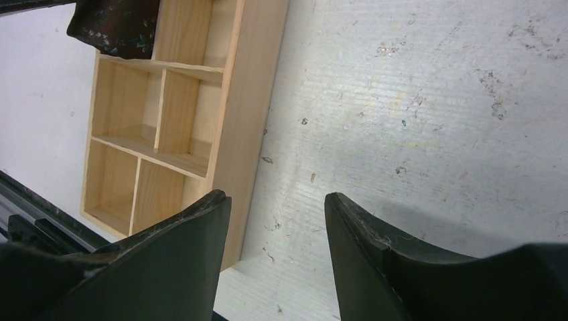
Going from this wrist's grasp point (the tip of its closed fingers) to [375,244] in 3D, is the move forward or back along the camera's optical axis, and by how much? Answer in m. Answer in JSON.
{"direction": "back", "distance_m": 0.071}

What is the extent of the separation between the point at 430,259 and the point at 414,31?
6.70 inches

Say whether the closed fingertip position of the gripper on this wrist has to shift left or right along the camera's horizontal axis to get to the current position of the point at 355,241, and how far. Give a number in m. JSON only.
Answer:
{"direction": "right", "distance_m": 0.026}

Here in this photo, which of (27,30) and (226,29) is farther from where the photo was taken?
(27,30)

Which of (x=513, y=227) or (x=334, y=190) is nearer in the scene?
(x=513, y=227)

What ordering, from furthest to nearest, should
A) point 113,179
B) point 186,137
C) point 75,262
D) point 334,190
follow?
point 113,179, point 186,137, point 334,190, point 75,262

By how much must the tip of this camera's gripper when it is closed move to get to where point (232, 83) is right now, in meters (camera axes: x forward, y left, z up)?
(0.043, 0.030, 0.069)

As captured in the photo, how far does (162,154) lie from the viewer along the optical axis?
0.819 ft

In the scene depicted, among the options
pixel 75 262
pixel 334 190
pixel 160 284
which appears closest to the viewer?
pixel 75 262

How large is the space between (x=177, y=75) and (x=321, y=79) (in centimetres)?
12.2

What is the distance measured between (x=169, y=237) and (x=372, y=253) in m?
0.056

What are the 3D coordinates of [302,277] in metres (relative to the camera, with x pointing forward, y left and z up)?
(0.230, -0.016, -0.094)

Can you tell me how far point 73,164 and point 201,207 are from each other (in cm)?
37.0

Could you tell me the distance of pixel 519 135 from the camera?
0.162 metres

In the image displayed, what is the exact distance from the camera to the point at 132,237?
0.275 feet

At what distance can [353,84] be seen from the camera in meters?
0.206

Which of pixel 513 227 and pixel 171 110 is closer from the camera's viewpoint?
pixel 513 227

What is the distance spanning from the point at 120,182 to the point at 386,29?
28.6 cm

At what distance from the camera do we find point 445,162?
0.590 ft

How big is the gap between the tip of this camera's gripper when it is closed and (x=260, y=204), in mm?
100

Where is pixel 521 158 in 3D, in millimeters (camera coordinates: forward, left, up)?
(162, -135, 1)

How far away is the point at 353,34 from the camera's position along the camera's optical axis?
0.670 feet

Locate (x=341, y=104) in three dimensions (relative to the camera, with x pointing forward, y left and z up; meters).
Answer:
(0.210, -0.043, 0.040)

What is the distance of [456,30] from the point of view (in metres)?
0.175

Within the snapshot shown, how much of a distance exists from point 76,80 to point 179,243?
40.3 cm

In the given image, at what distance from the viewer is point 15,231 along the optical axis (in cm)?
45.3

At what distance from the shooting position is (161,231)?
88 millimetres
